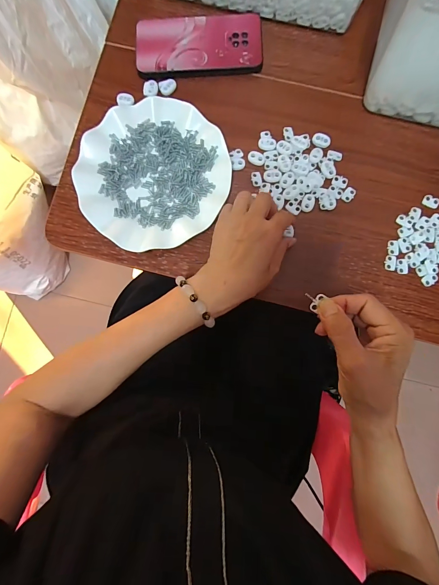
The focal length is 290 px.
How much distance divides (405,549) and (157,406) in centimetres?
30.3

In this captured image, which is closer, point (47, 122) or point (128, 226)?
point (128, 226)

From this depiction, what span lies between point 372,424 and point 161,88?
0.454m

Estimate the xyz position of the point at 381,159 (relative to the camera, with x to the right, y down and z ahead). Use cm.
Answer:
(20.7, -17.1, 36.7)

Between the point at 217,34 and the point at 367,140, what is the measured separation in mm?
239

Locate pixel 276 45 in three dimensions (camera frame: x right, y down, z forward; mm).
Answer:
(78, -335, 390)

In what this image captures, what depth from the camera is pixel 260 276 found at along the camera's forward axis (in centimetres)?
29.5

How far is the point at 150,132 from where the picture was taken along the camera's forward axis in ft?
1.189

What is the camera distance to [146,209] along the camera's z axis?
1.180 feet

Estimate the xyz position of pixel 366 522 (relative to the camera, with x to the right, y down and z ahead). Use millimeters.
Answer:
(159, 249, 311)

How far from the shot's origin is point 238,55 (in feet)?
1.214

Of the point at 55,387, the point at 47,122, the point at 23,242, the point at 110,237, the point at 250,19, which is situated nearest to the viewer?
the point at 55,387

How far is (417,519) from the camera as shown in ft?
0.915

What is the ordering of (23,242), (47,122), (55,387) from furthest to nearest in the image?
(23,242)
(47,122)
(55,387)

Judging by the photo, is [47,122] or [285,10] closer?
[285,10]

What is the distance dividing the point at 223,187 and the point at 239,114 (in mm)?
109

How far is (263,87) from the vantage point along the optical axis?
0.377 meters

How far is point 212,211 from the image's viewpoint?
1.123 ft

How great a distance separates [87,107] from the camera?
0.381 metres

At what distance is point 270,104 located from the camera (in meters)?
0.373

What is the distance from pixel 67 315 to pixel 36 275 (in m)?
0.252

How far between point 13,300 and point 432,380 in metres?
1.274

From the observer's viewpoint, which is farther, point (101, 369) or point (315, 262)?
point (315, 262)
